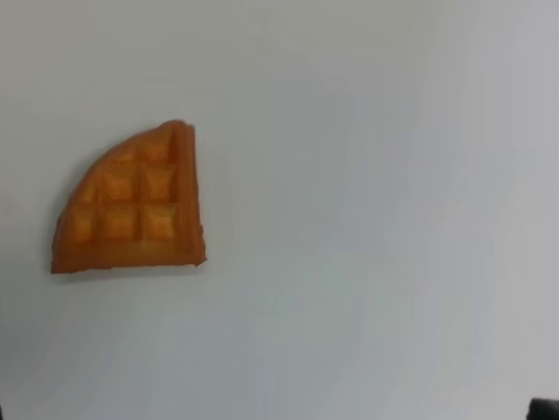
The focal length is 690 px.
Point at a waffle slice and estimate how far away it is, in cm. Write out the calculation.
Position in the image: (127, 203)
Endpoints: (70, 199), (197, 192)
Span in pixels = sqrt((197 - 70)^2 + (199 - 192)^2) = 127 px
Real span: about 6.9 cm
Depth = focal length * real span / span in pixels = 690 * 6.9 / 127 = 37.5 cm
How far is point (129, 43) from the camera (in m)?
0.433
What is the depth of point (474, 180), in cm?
41.6
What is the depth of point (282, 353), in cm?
39.5
